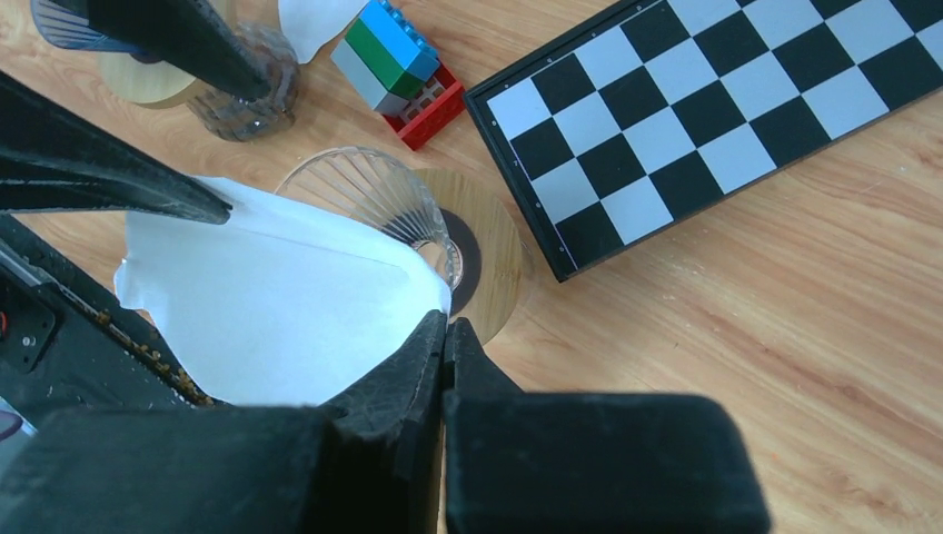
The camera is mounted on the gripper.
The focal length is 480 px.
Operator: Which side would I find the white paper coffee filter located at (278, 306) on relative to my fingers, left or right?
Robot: left
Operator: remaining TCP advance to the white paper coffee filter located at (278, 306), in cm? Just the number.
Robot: 1.4
